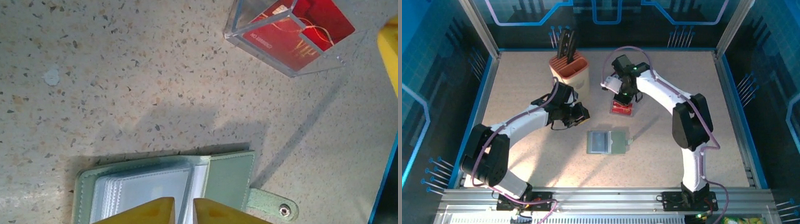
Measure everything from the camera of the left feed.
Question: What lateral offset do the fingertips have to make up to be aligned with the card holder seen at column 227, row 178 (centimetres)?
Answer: 3.5 centimetres right

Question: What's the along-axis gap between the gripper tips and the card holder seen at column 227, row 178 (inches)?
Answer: approx. 4.4 inches

